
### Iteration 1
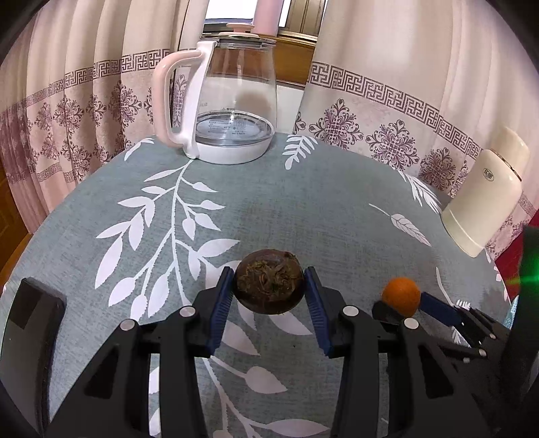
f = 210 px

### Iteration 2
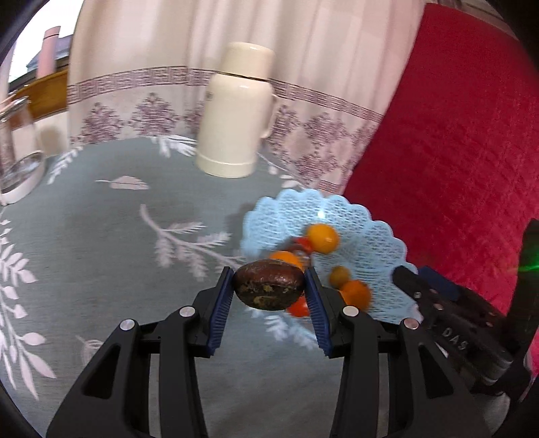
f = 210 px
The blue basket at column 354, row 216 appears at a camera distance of 0.288 m.
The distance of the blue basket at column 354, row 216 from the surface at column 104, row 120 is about 0.607 m.
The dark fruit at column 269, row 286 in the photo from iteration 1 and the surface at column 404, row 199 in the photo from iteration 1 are 0.321 m apart.
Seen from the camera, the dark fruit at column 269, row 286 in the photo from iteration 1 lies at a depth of 0.106 m.
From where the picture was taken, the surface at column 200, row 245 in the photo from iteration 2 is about 0.234 m away.
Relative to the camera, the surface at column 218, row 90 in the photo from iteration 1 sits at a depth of 0.227 m.
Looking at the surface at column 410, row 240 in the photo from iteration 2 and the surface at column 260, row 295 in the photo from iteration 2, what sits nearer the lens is the surface at column 260, row 295 in the photo from iteration 2.
